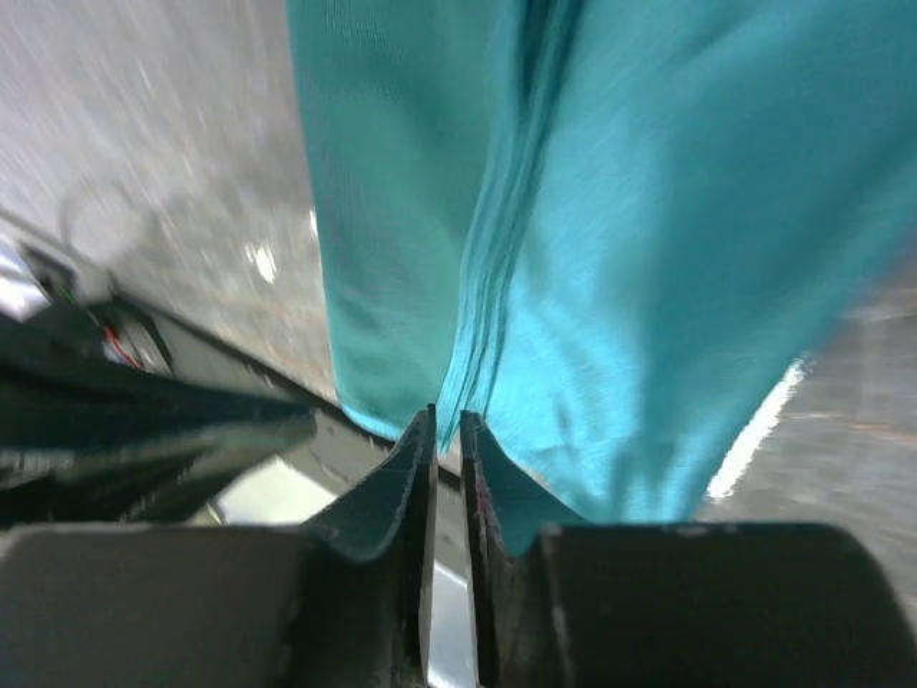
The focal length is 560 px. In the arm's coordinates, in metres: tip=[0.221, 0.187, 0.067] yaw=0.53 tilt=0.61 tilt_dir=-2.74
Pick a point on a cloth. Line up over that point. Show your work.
Cloth: pixel (596, 211)
Going straight down, the gripper lands at: (541, 314)
Gap right in the picture ≈ 0.012 m
Gap up in the picture ≈ 0.042 m
Picture right, in the arm's axes = (cos(yaw), sin(yaw)) = (cos(0.53), sin(0.53)) = (0.863, 0.506)
Picture up, in the arm's axes = (-sin(yaw), cos(yaw)) = (-0.506, 0.863)
Move = gap right × picture right + gap up × picture up = 0.012 × (0.863, 0.506) + 0.042 × (-0.506, 0.863) = (-0.011, 0.042) m
New position = tip + move = (0.221, 0.187) + (-0.011, 0.042) = (0.210, 0.229) m
Length of the move = √((-0.011)² + 0.042²) = 0.043 m
Lined up already (within 0.02 m)? 0.043 ≥ 0.02, so no
